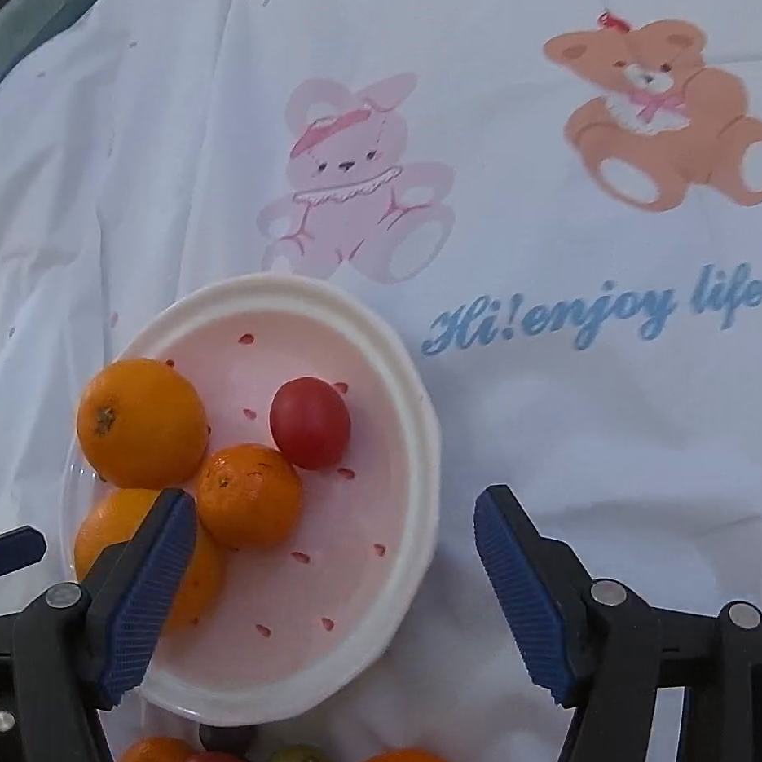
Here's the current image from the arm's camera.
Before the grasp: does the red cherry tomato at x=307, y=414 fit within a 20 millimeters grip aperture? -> no
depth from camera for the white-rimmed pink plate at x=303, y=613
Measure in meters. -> around 0.184 meters
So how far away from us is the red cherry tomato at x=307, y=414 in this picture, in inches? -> around 7.6 inches
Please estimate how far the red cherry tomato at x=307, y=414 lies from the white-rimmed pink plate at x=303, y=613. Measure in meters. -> around 0.081 meters
